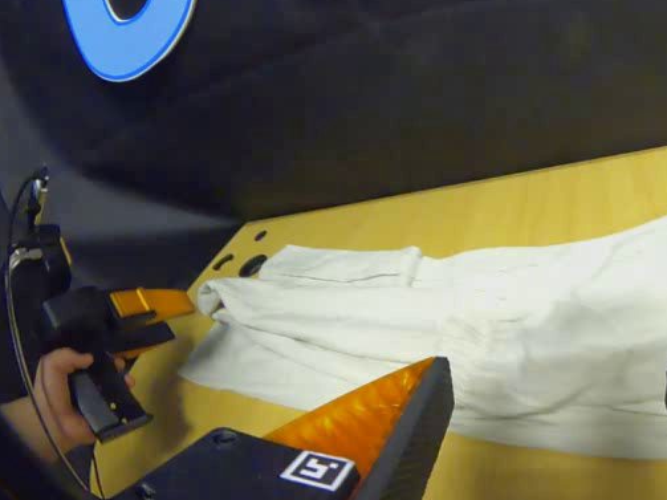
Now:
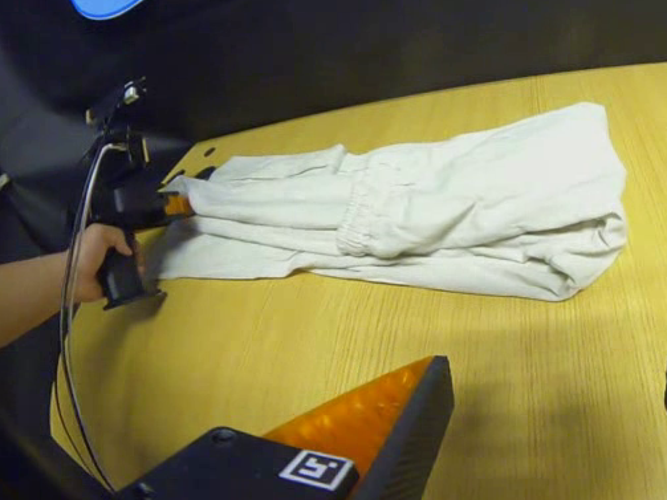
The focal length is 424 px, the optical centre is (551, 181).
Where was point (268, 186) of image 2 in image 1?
[327, 294]
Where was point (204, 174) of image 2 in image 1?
[253, 265]
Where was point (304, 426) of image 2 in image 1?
on the gripper
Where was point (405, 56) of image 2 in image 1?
[488, 130]
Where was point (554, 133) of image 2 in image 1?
out of view
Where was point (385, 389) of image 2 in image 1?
on the gripper
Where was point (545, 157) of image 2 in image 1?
out of view
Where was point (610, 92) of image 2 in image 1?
out of view
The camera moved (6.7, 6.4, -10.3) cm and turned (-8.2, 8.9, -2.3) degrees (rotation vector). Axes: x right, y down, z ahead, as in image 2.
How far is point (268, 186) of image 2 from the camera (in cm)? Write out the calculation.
Same point in image 1: (327, 294)
Lens distortion: too large to triangulate
Depth: about 48.4 cm
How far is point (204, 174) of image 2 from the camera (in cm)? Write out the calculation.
Same point in image 1: (253, 265)
Lens distortion: too large to triangulate
Depth: about 56.0 cm
